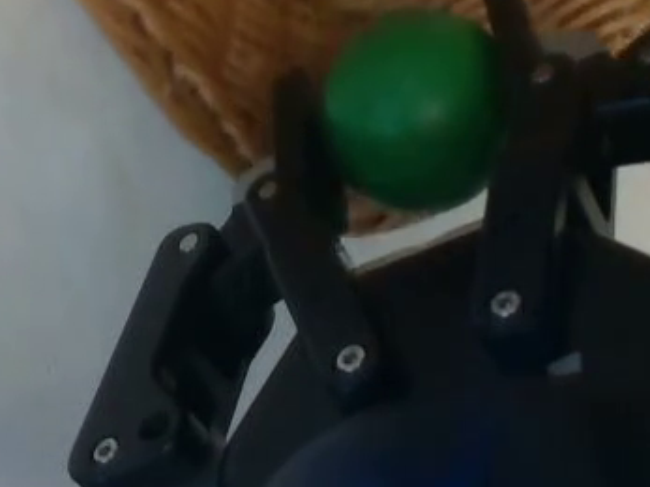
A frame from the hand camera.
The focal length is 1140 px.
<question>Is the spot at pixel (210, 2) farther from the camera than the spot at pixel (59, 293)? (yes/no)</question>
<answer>no</answer>
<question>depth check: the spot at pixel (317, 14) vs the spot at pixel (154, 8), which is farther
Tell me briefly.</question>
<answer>The spot at pixel (317, 14), I'd say.</answer>
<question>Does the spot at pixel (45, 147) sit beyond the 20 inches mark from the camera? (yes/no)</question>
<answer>no</answer>
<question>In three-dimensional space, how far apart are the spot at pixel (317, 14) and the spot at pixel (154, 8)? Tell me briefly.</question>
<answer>The distance is about 2.6 inches.</answer>
